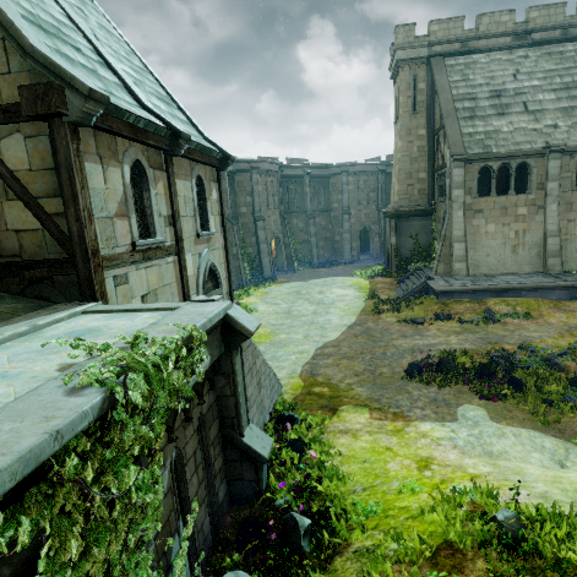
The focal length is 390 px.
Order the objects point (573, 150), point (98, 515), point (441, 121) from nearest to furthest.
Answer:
point (98, 515)
point (573, 150)
point (441, 121)

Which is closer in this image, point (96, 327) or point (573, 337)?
point (96, 327)

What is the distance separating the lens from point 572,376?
11.4 meters

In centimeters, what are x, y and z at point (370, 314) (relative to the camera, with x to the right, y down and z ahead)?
(429, 135, 2022)

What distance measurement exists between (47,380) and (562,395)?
38.4 feet

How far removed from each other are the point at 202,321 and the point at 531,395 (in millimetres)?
9519

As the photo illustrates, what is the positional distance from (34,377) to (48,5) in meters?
9.87

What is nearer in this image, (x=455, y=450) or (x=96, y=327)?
(x=96, y=327)

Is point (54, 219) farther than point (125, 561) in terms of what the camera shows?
Yes

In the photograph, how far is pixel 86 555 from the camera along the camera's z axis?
317 cm

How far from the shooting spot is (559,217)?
21293mm

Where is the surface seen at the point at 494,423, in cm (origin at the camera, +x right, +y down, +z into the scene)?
(502, 328, 932)

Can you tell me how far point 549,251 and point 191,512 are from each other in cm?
2275

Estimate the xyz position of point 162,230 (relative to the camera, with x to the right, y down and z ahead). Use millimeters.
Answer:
(-3362, -1529, 10634)

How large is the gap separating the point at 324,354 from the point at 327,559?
9.46 metres

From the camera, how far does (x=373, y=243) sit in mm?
43467

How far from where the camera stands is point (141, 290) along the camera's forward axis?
9441 millimetres

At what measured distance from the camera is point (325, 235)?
43014mm

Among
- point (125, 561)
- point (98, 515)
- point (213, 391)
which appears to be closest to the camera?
point (98, 515)

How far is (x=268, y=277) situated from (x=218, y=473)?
28027 mm

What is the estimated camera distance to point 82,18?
38.1 ft

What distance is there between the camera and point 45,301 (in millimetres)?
7792

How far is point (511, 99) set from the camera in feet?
76.5
